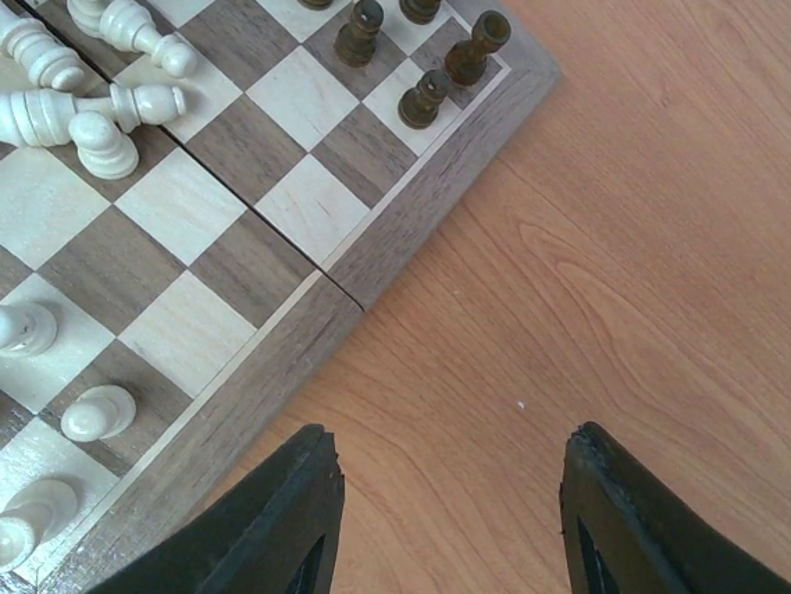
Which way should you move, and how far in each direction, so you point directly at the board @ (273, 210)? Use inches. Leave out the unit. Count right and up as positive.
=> (-2.5, 0.2)
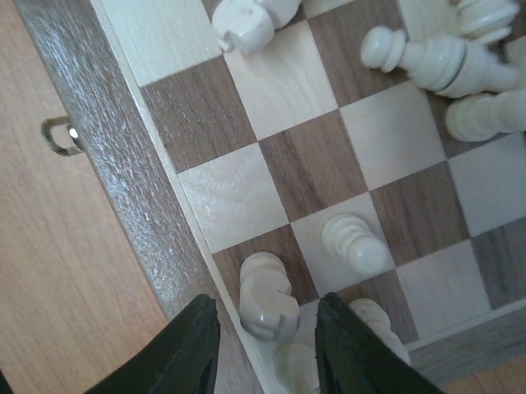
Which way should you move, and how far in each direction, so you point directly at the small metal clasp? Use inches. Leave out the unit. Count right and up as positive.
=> (-2.9, 1.8)
